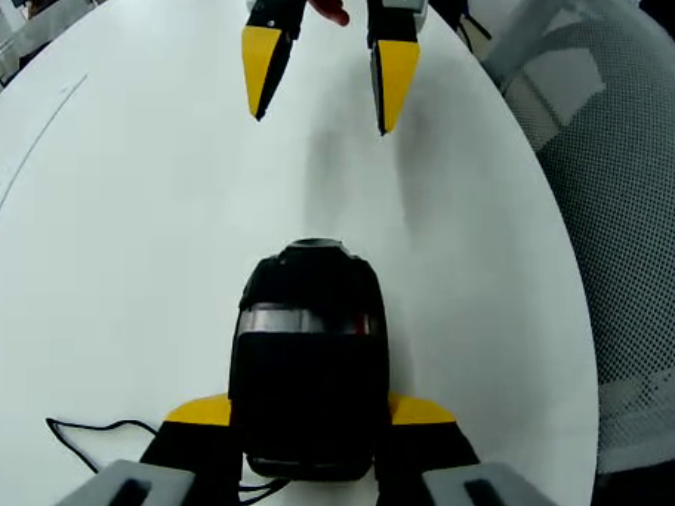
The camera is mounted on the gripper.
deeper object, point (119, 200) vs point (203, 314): point (119, 200)
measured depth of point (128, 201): 199 millimetres
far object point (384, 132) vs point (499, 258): point (499, 258)
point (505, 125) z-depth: 245 millimetres
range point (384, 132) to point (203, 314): 137 millimetres
